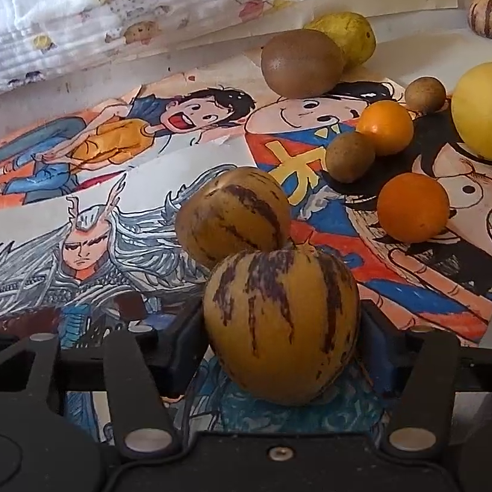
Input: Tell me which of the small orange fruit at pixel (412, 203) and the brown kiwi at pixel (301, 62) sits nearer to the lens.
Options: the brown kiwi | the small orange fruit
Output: the small orange fruit
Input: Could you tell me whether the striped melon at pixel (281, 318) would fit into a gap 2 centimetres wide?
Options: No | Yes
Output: No
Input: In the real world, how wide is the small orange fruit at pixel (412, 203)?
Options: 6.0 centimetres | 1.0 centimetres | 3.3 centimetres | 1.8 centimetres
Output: 3.3 centimetres
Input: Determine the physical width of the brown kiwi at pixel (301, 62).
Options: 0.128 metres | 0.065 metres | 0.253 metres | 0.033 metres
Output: 0.065 metres
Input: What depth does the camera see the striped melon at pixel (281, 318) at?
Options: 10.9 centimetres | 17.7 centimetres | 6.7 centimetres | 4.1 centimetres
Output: 10.9 centimetres
